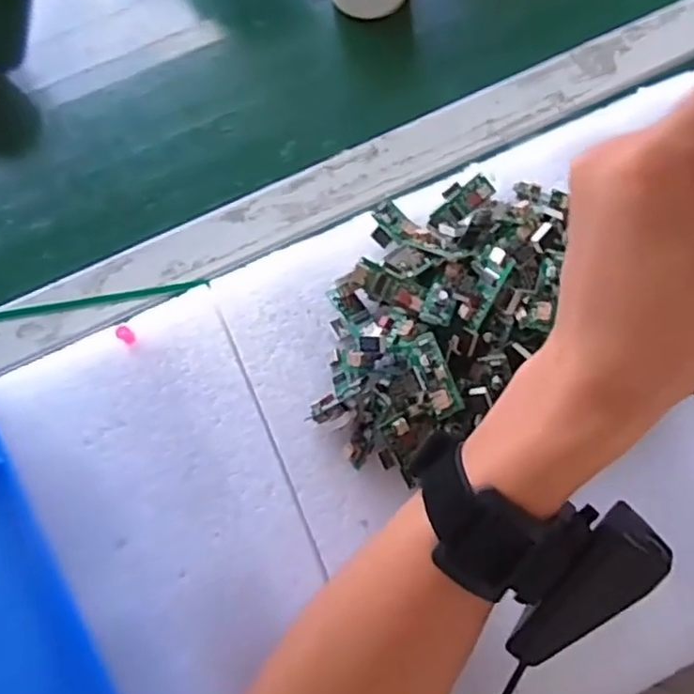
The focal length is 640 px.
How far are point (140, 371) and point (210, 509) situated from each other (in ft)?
0.27

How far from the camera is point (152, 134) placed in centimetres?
44.4

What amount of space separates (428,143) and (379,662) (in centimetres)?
30.2

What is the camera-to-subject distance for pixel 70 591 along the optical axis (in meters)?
0.34

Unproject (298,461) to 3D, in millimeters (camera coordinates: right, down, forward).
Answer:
(-21, 57, 336)

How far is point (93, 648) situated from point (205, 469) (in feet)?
0.30

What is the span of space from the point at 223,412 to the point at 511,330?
0.509 ft

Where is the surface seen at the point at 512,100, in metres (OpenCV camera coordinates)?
(0.111, -0.162, 0.402)

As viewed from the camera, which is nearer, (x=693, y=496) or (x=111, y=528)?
(x=693, y=496)

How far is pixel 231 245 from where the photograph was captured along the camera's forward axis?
41.1 centimetres

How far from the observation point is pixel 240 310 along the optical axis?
1.174ft

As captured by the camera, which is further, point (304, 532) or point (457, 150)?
point (457, 150)

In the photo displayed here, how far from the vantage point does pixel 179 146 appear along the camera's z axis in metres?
0.43

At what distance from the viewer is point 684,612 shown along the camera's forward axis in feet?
0.97

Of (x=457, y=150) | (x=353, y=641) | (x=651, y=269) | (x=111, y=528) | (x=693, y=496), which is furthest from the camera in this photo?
(x=457, y=150)

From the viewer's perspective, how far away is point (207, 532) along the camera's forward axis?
13.36 inches

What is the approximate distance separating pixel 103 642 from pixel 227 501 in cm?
8.3

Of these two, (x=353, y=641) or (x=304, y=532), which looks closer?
(x=353, y=641)

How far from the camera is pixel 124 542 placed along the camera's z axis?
0.35 metres

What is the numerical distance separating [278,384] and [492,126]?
0.22m

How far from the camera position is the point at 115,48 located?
1026mm

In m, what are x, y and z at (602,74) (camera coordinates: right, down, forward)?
(0.172, -0.182, 0.398)

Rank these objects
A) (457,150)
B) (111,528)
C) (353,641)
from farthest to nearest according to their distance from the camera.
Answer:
(457,150) → (111,528) → (353,641)
